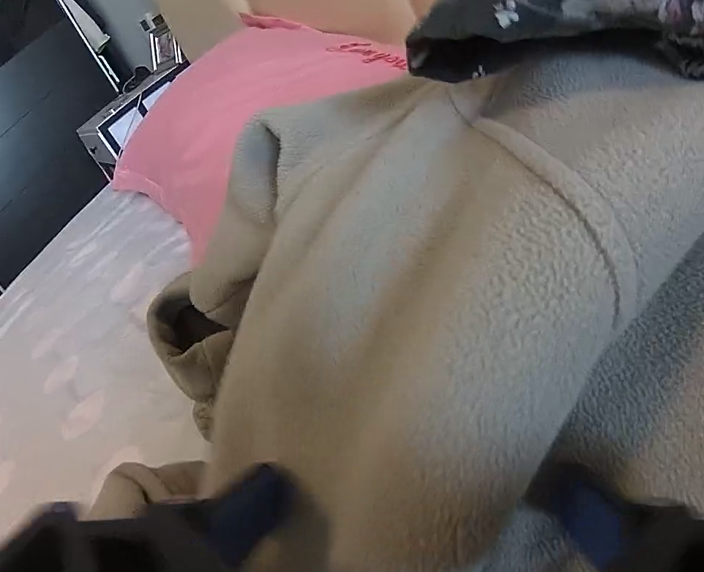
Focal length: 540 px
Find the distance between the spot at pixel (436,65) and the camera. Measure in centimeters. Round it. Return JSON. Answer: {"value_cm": 17}
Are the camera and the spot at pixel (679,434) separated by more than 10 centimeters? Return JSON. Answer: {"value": true}
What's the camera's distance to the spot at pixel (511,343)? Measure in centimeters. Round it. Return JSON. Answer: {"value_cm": 12}
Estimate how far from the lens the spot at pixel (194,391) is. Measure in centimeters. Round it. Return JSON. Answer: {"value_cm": 35}
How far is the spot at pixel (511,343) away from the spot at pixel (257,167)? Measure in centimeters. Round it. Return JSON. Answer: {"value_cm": 19}
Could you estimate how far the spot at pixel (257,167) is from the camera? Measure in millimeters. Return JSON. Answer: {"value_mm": 278}
